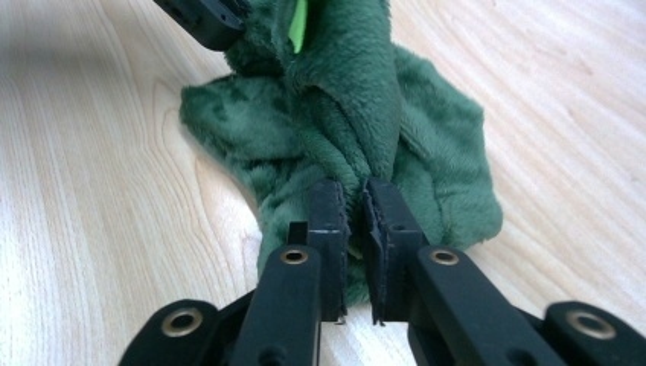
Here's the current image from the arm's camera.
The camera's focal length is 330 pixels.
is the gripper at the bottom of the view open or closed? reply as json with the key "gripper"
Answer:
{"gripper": "closed"}
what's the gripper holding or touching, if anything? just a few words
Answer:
fuzzy dark green fabric
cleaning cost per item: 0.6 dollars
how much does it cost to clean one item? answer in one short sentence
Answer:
it costs 0.6 dollars to clean one item.
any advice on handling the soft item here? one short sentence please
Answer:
pinch a fold of it firmly and lift slowly so it doesn't slip or snag.
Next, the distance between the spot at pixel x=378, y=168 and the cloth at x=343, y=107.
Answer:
About 0.023 m.
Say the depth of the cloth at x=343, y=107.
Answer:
Around 0.105 m.
